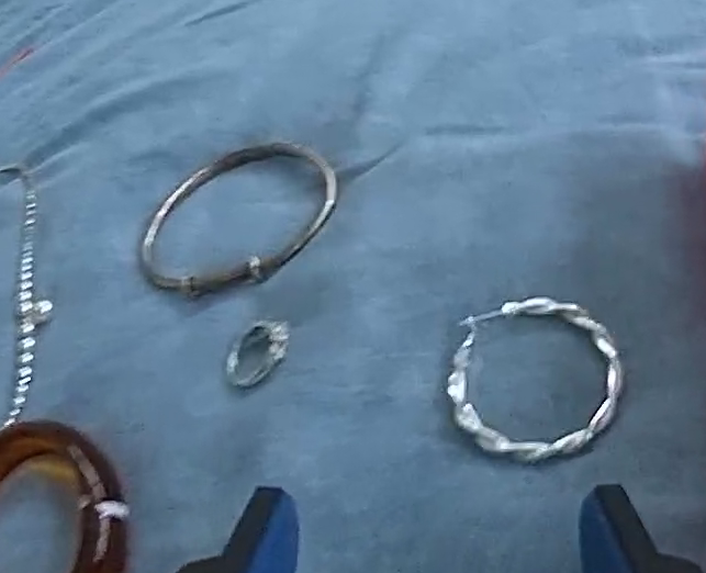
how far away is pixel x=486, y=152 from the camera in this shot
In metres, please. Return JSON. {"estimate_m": 0.198}
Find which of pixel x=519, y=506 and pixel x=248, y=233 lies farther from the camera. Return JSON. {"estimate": "pixel x=248, y=233"}
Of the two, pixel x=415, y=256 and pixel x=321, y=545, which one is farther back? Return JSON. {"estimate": "pixel x=415, y=256"}
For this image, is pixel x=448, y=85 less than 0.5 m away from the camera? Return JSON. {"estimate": true}
